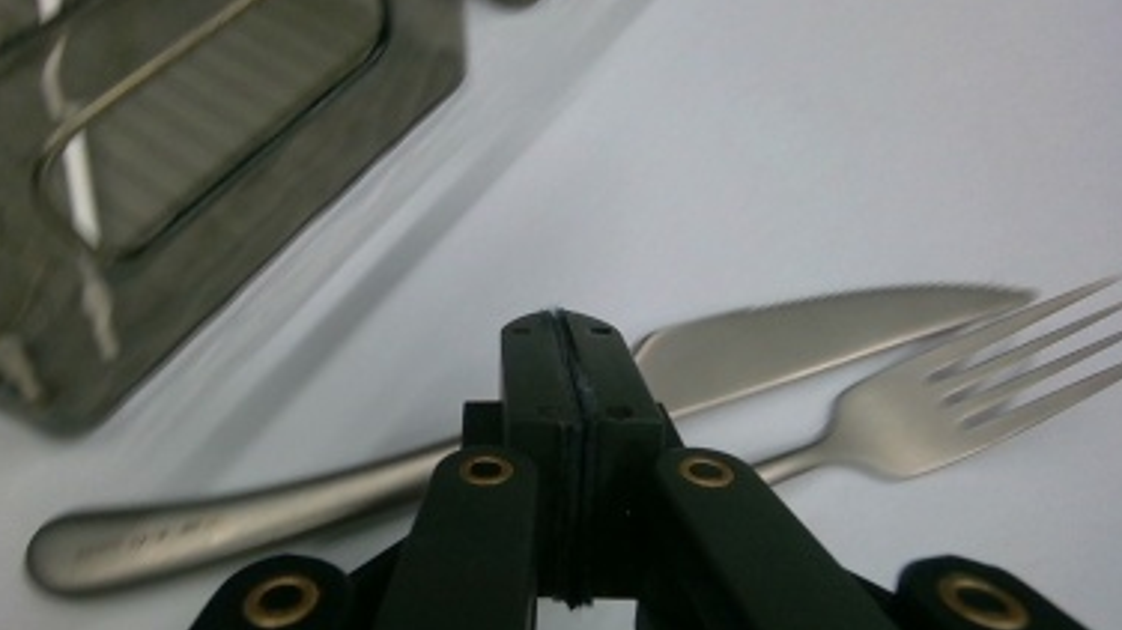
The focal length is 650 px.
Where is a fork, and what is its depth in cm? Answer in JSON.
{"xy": [923, 413], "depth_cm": 14.9}
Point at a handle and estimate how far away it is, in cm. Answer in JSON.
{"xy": [99, 550], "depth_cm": 13.7}
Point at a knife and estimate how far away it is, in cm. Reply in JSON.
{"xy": [714, 359], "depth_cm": 15.5}
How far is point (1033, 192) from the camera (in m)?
0.178
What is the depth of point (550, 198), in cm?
17.9
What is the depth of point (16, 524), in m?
0.141
